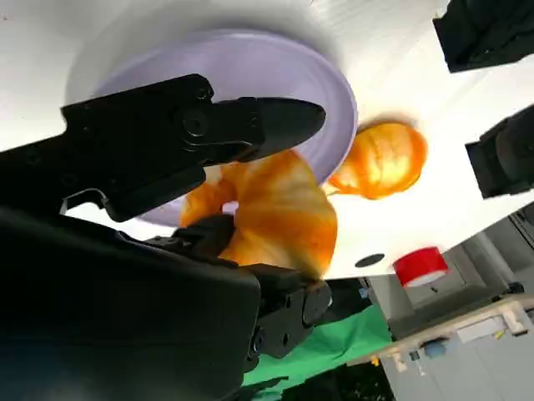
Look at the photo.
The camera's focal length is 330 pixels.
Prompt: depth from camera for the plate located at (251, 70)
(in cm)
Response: Roughly 20.0 cm.

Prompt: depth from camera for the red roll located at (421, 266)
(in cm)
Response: Roughly 61.2 cm.

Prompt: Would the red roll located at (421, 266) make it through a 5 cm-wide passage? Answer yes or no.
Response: No.

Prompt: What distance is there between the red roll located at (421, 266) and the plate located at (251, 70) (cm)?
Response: Roughly 54.7 cm.

